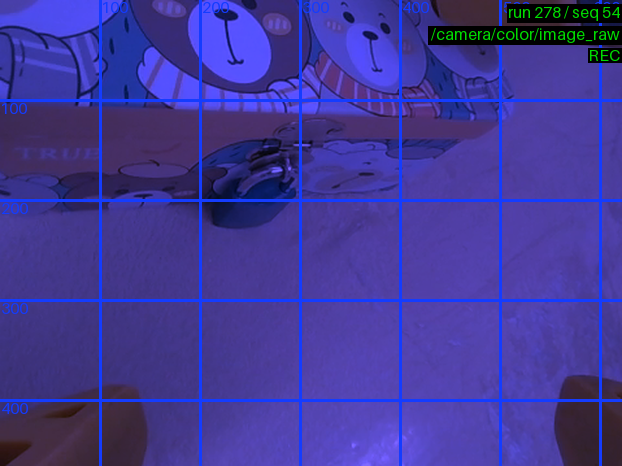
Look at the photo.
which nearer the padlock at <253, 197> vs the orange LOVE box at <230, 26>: the orange LOVE box
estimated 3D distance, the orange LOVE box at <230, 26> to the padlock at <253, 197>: 6.1 cm
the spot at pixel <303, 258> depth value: 20.6 cm
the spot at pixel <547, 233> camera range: 28.2 cm
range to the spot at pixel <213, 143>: 14.6 cm
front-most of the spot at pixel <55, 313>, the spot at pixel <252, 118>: the spot at pixel <252, 118>
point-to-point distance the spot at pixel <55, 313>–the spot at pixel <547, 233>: 24.7 cm
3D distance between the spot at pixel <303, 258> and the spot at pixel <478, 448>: 11.1 cm
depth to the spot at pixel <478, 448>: 21.4 cm
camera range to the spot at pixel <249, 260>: 19.6 cm
